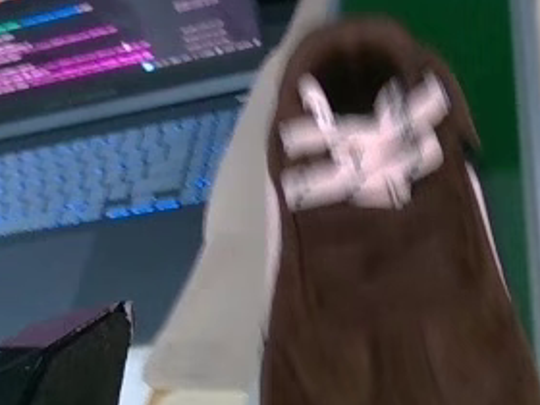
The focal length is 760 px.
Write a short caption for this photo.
Brown object with pale pink strips beside a laptop

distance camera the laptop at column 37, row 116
Approximately 63.1cm.

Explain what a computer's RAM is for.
RAM temporarily holds the data and programs that a computer is currently using.

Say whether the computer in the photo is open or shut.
The laptop is open, with its screen and keyboard showing.

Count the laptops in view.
One laptop

